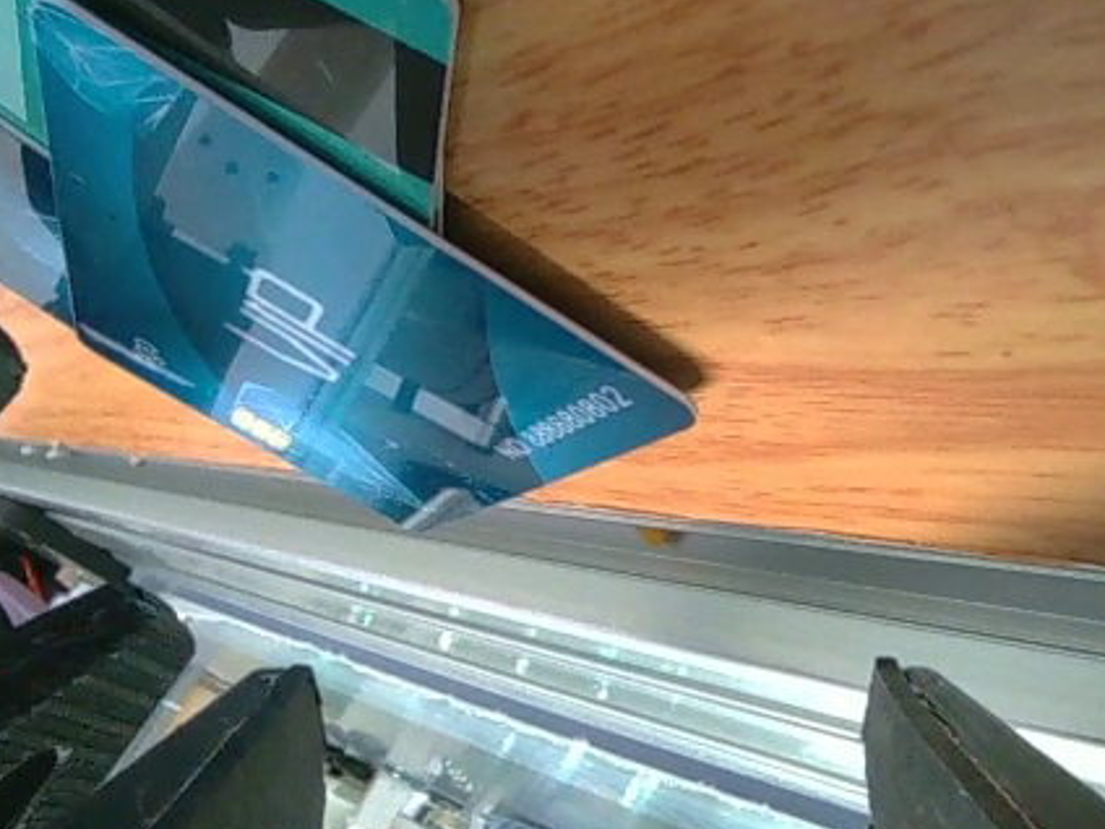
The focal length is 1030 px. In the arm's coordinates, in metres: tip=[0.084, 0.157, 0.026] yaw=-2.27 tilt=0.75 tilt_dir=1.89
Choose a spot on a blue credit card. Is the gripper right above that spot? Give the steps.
Blue credit card: pixel (238, 272)
Spot straight below the gripper: (687, 521)
Gap right in the picture ≈ -0.043 m
Gap up in the picture ≈ 0.025 m
Picture right, in the arm's axes = (cos(yaw), sin(yaw)) = (cos(-2.27), sin(-2.27)) = (-0.644, -0.765)
Picture up, in the arm's axes = (-sin(yaw), cos(yaw)) = (0.765, -0.644)
Move = gap right · picture right + gap up · picture up = -0.043 · (-0.644, -0.765) + 0.025 · (0.765, -0.644) = (0.047, 0.017) m
New position = tip + move = (0.084, 0.157) + (0.047, 0.017) = (0.131, 0.174) m
Length of the move = √(0.047² + 0.017²) = 0.050 m
Lined up (within 0.02 m)? 0.050 ≥ 0.02, so no
